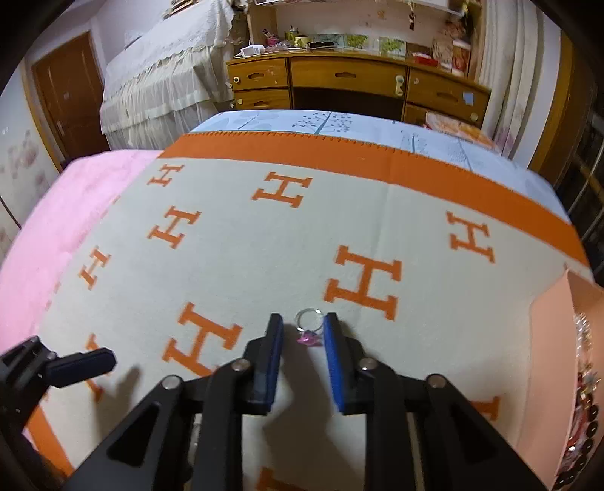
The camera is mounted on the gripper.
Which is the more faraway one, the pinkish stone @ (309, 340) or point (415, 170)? point (415, 170)
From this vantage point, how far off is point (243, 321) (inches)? 5.3
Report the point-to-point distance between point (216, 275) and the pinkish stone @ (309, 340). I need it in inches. 3.2
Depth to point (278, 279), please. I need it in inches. 5.9
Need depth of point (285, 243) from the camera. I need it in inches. 6.6
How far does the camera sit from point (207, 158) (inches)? 10.2
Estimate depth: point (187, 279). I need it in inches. 6.1
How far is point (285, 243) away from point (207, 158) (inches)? 7.3
